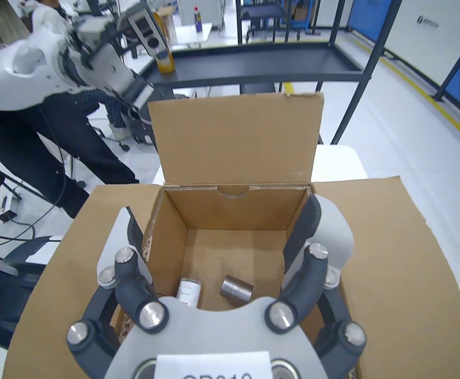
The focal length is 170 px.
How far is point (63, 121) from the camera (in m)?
0.618
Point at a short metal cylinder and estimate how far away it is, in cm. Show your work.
Pixel: (235, 291)
Edge pixels: (230, 303), (241, 280)
Size in pixels = √((241 - 230)² + (303 - 280)²) = 25 px
Actual size ≈ 4.1 cm
Distance = focal length × actual size / size in pixels = 170 × 4.1 / 25 = 27.9 cm
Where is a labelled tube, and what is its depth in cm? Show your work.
Pixel: (190, 291)
Edge pixels: (178, 290), (200, 295)
Size in pixels = √((200 - 178)² + (295 - 290)²) = 23 px
Actual size ≈ 3.8 cm
Distance = focal length × actual size / size in pixels = 170 × 3.8 / 23 = 28.1 cm
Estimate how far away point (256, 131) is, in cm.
21.6
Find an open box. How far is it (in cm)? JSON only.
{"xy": [233, 143], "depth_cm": 22.7}
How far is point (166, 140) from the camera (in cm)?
23.4
